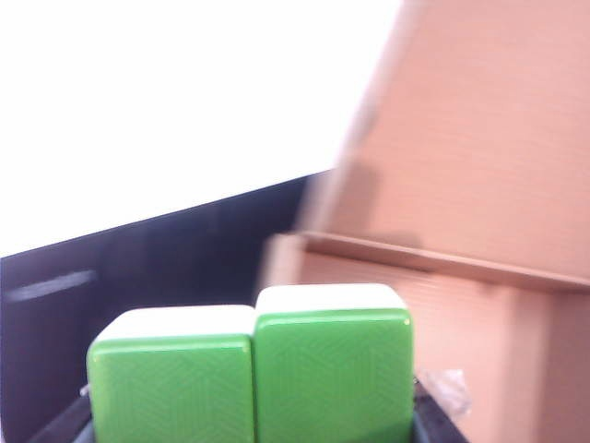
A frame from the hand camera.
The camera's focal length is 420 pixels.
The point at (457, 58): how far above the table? 8.0 centimetres
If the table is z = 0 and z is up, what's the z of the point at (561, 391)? 2.6 centimetres
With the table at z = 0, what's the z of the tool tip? 14.8 centimetres
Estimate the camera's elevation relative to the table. 24.6 centimetres
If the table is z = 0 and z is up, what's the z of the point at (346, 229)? 5.9 centimetres
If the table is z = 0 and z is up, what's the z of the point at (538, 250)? 5.9 centimetres
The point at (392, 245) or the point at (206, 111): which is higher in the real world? The point at (392, 245)
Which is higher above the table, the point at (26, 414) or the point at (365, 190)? The point at (365, 190)
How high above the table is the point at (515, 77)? 8.1 centimetres
